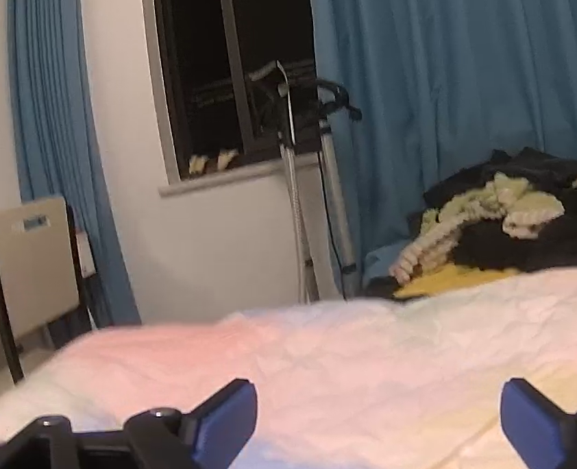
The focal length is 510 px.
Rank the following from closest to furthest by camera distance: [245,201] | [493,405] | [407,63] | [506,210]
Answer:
[493,405]
[506,210]
[407,63]
[245,201]

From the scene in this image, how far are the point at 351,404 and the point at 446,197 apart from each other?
4.074 feet

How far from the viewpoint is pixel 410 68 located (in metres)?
1.61

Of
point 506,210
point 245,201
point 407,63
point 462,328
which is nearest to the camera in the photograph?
point 462,328

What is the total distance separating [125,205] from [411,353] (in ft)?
5.67

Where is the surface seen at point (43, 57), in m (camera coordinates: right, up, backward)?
(-1.081, 0.757, -1.941)

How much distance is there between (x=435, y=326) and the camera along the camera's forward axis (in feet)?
2.15

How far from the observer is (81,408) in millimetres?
606

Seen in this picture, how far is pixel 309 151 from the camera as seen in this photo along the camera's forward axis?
1563 mm

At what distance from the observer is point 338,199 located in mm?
1451

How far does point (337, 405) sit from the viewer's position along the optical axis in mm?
503

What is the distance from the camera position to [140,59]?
1945mm

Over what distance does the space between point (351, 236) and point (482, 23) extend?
2.774 feet

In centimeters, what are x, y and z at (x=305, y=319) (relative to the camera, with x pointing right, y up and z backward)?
(2.5, -12.5, -75.3)

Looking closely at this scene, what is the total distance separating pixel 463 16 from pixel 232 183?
102.1 centimetres

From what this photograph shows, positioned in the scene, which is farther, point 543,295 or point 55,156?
point 55,156

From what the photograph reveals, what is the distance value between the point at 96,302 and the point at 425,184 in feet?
4.52

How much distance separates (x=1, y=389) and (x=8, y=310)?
1.082 feet

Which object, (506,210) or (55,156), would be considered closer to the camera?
(506,210)

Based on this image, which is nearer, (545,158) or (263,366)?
(263,366)

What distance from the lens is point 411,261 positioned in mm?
1390

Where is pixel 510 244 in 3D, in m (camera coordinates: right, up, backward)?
(0.568, -0.022, -1.233)

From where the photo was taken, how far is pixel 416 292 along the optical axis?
1294 mm
